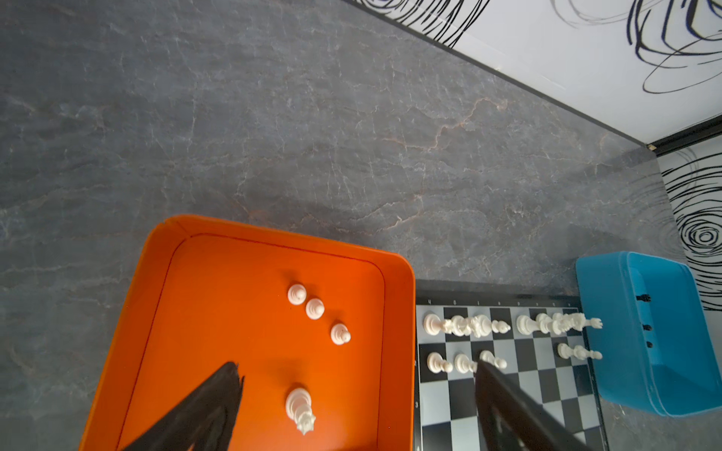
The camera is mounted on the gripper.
Looking at the orange tray at (x=399, y=351) and the blue tray at (x=644, y=351), the camera sits closer to the orange tray.
The white queen at (x=300, y=408) is at a depth of 17.6 centimeters.
The range from the camera to pixel (x=298, y=26) is 29.1 centimeters.
Measured point to point, the blue tray at (x=644, y=351) and the white queen at (x=300, y=408) are 40.3 centimeters apart.
